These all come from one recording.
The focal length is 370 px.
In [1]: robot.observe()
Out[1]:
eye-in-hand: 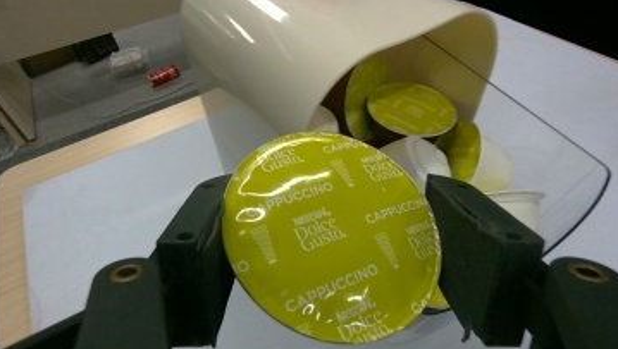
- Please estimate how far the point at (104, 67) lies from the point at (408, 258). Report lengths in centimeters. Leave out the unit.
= 214
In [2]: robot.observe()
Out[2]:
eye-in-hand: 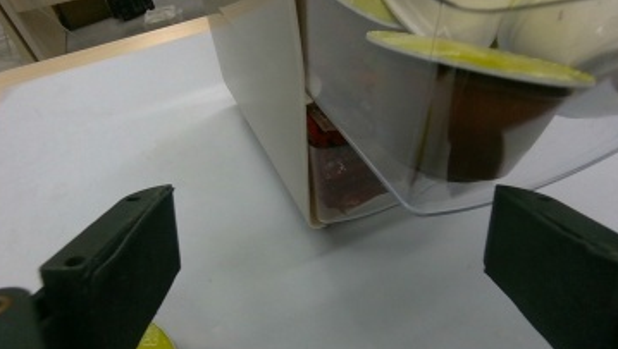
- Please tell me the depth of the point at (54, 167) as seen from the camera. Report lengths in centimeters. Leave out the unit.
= 27
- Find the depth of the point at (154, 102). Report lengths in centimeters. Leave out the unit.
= 32
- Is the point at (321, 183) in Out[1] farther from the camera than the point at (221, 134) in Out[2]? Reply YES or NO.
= NO
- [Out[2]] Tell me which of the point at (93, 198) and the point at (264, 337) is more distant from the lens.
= point at (93, 198)
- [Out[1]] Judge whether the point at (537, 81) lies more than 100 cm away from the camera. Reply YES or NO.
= NO
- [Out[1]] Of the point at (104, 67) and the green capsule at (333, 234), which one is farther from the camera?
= point at (104, 67)
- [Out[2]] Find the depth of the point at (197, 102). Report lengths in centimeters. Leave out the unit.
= 32
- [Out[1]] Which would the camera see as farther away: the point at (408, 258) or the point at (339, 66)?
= point at (339, 66)
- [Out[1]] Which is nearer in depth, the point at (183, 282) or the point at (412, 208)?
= point at (183, 282)
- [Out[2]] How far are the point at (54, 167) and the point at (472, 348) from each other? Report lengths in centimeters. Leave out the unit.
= 30
